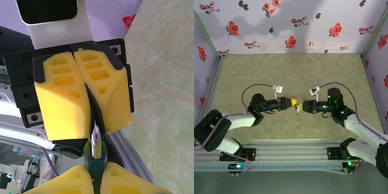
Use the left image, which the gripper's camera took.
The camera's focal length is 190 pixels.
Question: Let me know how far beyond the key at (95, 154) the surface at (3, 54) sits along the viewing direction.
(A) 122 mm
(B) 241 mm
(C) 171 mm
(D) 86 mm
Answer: A

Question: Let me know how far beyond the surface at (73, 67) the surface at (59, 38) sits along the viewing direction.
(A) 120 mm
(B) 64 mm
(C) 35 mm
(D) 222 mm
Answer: C

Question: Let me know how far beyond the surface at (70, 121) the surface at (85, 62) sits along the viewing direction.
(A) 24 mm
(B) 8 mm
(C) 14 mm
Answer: A

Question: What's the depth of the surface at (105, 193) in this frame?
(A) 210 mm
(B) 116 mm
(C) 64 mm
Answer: C

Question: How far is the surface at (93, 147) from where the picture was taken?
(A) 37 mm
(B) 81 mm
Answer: B

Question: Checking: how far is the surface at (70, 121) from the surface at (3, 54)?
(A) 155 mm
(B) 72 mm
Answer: A

